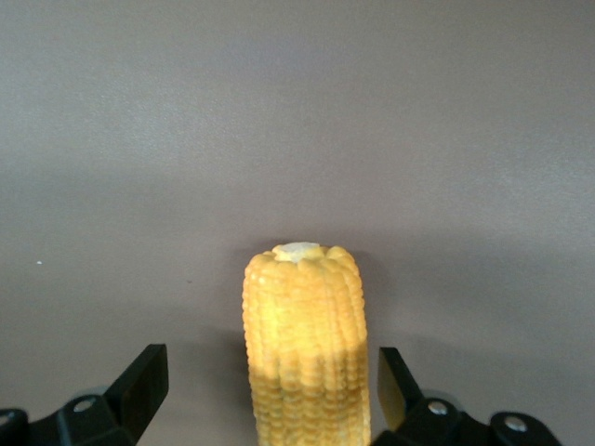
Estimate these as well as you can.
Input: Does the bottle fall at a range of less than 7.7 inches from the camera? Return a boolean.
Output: Can't see any bottle.
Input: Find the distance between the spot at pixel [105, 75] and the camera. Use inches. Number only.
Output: 6.9
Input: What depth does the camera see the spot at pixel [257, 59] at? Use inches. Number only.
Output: 6.7
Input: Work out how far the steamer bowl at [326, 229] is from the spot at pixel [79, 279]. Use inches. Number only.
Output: Steamer bowl not found.
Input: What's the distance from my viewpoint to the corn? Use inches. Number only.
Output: 5.3
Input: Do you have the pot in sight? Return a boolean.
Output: False
